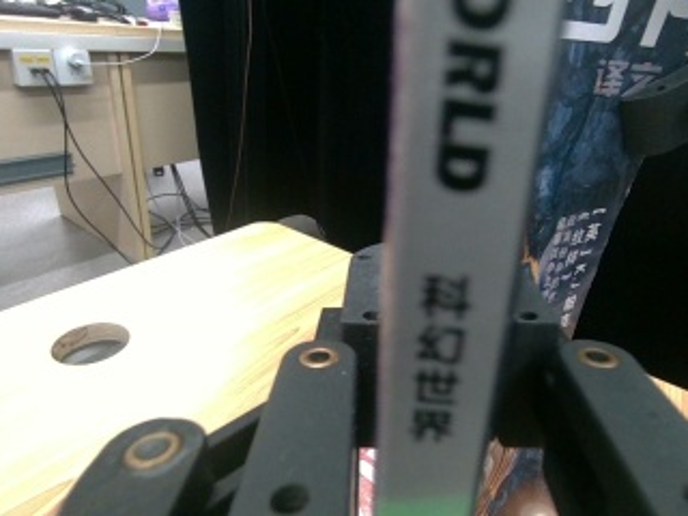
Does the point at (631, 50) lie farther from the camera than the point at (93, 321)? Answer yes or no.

no

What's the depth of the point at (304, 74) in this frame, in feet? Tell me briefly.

About 4.7 ft.

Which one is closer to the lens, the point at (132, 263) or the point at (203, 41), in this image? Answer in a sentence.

That's the point at (203, 41).

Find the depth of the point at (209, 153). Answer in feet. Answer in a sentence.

I'd estimate 4.6 ft.

